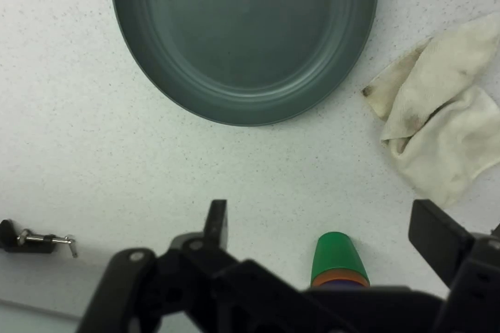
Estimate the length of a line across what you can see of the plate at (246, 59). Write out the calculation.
Physical size: about 22.8 cm
Edges: (138, 62), (354, 62)
Size in pixels = 354 - 138 = 216 px
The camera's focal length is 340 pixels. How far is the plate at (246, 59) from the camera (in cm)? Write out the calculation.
Depth = focal length * physical size / size in pixels = 340 * 22.8 / 216 = 35.9 cm
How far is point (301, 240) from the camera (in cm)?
52.6
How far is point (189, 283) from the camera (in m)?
0.11
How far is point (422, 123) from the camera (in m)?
0.40
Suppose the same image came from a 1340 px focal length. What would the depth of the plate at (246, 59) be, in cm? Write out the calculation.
Depth = focal length * physical size / size in pixels = 1340 * 22.8 / 216 = 141.4 cm
